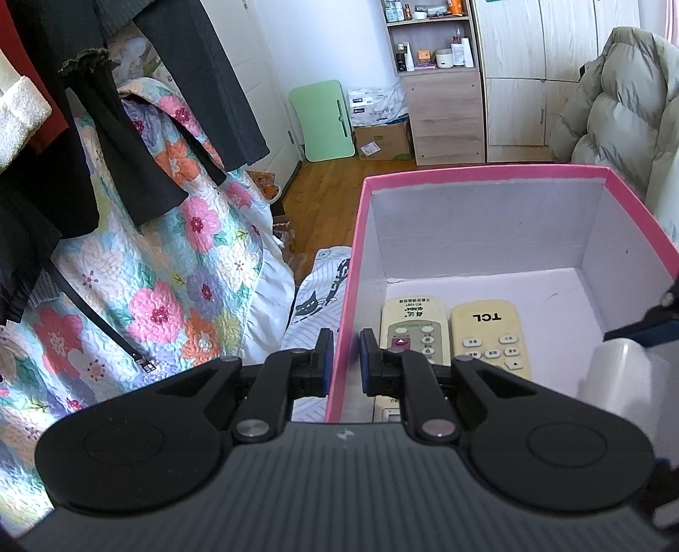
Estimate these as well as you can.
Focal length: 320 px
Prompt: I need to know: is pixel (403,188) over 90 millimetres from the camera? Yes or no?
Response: Yes

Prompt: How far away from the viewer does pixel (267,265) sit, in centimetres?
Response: Approximately 105.1 centimetres

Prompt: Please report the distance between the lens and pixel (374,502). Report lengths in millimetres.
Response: Approximately 41 millimetres

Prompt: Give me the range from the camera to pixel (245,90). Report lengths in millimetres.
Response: Approximately 1588 millimetres

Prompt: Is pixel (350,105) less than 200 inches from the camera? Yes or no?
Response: Yes

